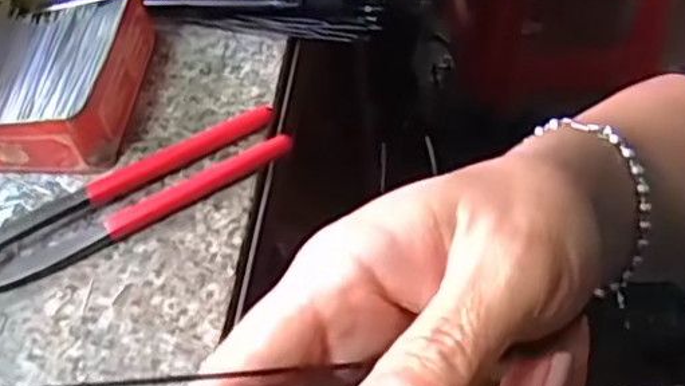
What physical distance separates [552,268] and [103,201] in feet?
1.018

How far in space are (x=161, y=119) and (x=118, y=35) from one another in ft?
0.180

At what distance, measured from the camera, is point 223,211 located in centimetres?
41.8

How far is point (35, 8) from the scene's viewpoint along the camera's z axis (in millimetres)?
490

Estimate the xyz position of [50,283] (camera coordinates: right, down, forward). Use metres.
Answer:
(-0.146, 0.044, 0.403)

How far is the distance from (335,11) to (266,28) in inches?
2.04

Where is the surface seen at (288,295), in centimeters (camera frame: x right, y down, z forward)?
(-1.2, 2.3, 17.7)

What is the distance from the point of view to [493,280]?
165 millimetres

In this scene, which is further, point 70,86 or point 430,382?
point 70,86

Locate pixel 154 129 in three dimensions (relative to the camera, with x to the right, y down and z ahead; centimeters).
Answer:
(-10.9, -3.8, 45.7)

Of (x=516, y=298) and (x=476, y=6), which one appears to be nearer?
(x=516, y=298)

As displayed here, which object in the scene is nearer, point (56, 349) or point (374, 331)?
point (374, 331)

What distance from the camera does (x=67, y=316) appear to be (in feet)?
1.283

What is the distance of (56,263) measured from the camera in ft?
1.324

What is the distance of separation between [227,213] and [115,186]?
64 mm

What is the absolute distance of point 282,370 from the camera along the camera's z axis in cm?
16.9

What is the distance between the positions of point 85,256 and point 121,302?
1.35 inches

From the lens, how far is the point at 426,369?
0.512 ft

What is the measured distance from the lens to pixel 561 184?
195 mm

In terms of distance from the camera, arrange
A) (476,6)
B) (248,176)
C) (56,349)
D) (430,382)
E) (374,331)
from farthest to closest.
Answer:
1. (476,6)
2. (248,176)
3. (56,349)
4. (374,331)
5. (430,382)

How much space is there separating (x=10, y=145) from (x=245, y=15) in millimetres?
157

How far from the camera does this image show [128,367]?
375 millimetres

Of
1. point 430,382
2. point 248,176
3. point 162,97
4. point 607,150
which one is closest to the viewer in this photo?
point 430,382
